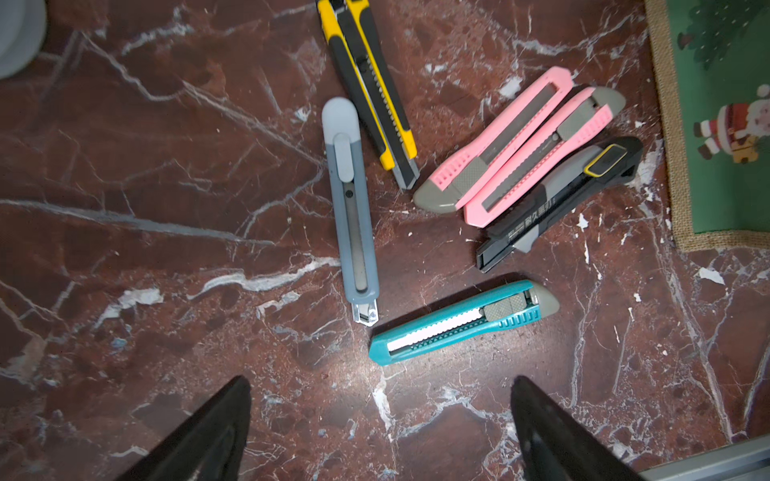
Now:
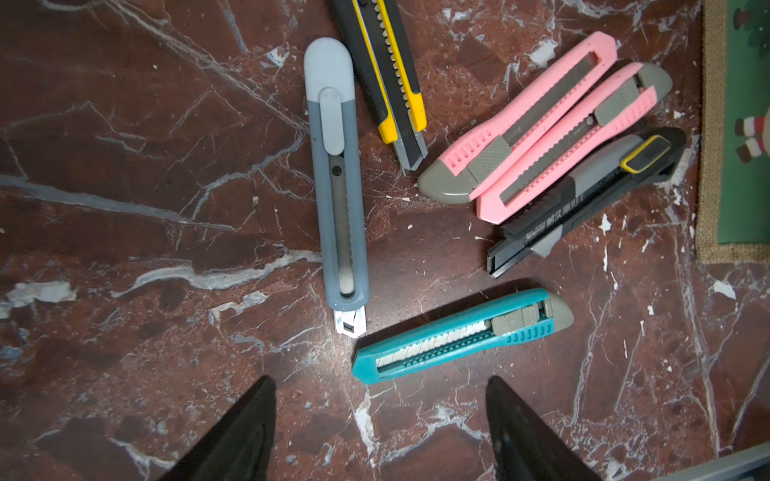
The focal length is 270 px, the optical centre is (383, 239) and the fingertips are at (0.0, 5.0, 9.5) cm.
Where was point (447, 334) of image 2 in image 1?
[446, 321]
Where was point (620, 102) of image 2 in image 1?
[579, 120]
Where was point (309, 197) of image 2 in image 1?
[329, 216]
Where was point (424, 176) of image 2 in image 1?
[418, 193]
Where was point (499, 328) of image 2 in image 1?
[491, 314]
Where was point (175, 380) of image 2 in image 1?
[231, 364]
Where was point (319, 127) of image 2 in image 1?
[334, 162]
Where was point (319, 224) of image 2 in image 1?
[337, 235]
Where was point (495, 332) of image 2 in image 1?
[488, 318]
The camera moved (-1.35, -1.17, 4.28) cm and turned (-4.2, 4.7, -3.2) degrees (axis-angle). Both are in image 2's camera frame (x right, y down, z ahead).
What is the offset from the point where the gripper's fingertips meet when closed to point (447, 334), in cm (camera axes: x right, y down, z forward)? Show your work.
Match in image 1: (446, 321)
Lens distortion: small
With the camera's turn undone = (446, 321) rotated by (4.2, -4.7, 3.2) degrees = (418, 301)
Parallax in y = 301 - 334 = -33 px
Pixels from centre = 301 - 239 = 62 px
Depth = (focal length · move down - pixels from centre · move ahead) / parallax = (270 · (-1.17) - 62 · 4.28) / (-33) = (-315.9 - 265.36) / (-33) = -581.26 / (-33) = 17.6 cm
Right of the camera ≈ 4.2 cm
Down from the camera ≈ 5.8 cm
From the fingertips = (right, down, depth) - fingertips = (4.2, 5.8, 17.6) - (0.0, 5.0, 9.5) = (4.2, 0.8, 8.1) cm
Is that point where the fingertips would close? no
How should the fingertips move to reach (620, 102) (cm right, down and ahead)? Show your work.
Match in image 1: (579, 120)
Lens distortion: small
With the camera's turn undone = (579, 120) rotated by (4.2, -4.7, 3.2) degrees = (559, 113)
Parallax in x = 559 - 620 = -61 px
Pixels from centre = 559 - 383 = 176 px
Depth = (focal length · move right - pixels from centre · move ahead) / parallax = (270 · (-1.35) - 176 · 4.28) / (-61) = (-364.5 - 753.28) / (-61) = -1117.78 / (-61) = 18.3 cm
Right of the camera ≈ 16.1 cm
Down from the camera ≈ -8.8 cm
From the fingertips = (right, down, depth) - fingertips = (16.1, -8.8, 18.3) - (0.0, 5.0, 9.5) = (16.1, -13.8, 8.8) cm
Is that point where the fingertips would close? no
